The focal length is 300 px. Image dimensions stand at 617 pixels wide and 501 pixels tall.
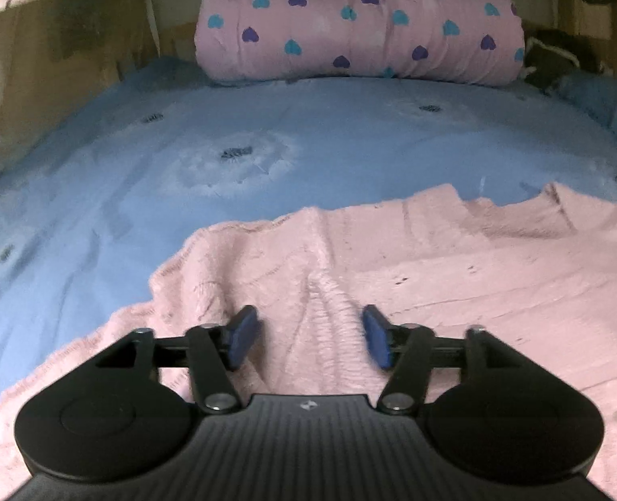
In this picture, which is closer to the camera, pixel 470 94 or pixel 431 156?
pixel 431 156

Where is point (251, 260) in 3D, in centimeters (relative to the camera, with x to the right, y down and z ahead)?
(-3.8, 0.7, 20.1)

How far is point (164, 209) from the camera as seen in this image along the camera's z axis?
0.282 meters

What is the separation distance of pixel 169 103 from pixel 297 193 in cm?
63.7

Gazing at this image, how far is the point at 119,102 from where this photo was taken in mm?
776

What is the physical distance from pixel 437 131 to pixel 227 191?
30.3 cm

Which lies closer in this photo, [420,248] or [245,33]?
[420,248]

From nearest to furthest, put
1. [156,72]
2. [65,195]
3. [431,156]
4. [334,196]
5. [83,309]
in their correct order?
[83,309]
[334,196]
[431,156]
[65,195]
[156,72]

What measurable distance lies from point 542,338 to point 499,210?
5.06 inches

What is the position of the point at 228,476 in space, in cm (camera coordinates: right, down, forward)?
(-1.4, 3.9, 4.0)

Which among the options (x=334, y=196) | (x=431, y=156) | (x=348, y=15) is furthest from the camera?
(x=348, y=15)

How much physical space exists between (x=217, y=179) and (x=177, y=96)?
61.2cm

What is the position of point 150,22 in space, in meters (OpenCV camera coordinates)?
(-0.765, -1.086, 0.975)

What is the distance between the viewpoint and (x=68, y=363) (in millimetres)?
143

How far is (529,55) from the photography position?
2.208 ft

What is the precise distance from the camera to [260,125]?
435mm

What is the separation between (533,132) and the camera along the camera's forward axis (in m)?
0.378

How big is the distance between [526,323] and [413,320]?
75mm

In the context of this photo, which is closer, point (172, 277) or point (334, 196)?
point (172, 277)

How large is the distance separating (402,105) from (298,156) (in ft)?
0.949

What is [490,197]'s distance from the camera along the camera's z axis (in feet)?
0.818

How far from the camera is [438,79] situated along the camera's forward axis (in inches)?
24.21

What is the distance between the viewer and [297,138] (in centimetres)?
37.6
